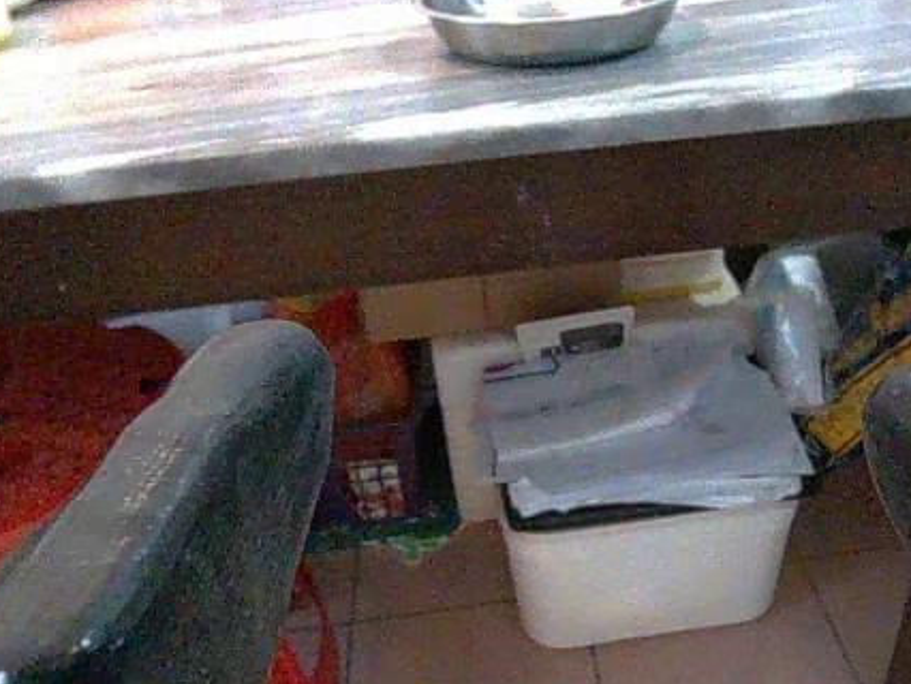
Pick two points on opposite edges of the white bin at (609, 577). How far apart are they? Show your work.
Real span ≈ 30.0 cm
Edge pixels: (514, 584), (778, 566)
Apparent span = √((778 - 514)² + (584 - 566)²) = 265 px
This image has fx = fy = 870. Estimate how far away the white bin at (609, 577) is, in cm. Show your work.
Depth = focal length × real span / apparent span = 870 × 30.0 / 265 = 98.5 cm
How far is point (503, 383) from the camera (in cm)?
97.3
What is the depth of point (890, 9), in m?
0.535
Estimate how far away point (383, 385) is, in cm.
106.8
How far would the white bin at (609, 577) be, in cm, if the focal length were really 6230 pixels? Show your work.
Depth = focal length × real span / apparent span = 6230 × 30.0 / 265 = 705.3 cm
